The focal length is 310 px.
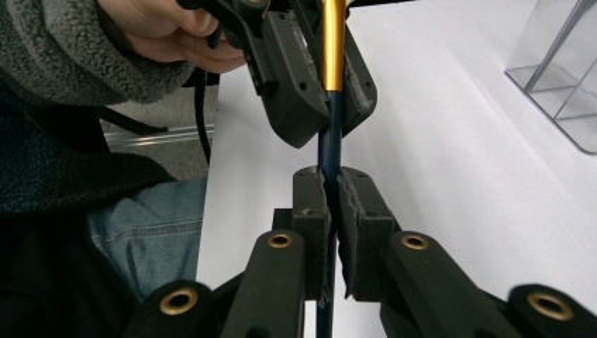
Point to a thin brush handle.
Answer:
(328, 151)

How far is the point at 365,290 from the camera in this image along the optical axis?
0.077 metres

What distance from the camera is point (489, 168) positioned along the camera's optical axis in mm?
245

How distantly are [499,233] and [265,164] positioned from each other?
186 mm

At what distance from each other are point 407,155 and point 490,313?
225mm

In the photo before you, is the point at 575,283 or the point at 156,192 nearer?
the point at 575,283

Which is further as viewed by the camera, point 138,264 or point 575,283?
point 138,264

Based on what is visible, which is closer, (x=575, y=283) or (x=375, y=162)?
(x=575, y=283)

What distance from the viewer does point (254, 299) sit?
53mm

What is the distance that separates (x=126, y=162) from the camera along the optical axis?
1.183 ft

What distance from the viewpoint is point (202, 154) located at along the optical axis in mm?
1142

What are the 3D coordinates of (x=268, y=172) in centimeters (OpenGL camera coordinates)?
(-2.6, -0.3, -26.6)

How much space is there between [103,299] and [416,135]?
1.050 feet

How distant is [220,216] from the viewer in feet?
0.792

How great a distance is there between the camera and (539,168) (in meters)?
0.240

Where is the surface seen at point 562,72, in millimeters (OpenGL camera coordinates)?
(218, 79, -251)

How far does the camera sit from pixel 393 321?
6.7 cm

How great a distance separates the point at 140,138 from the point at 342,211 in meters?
1.326
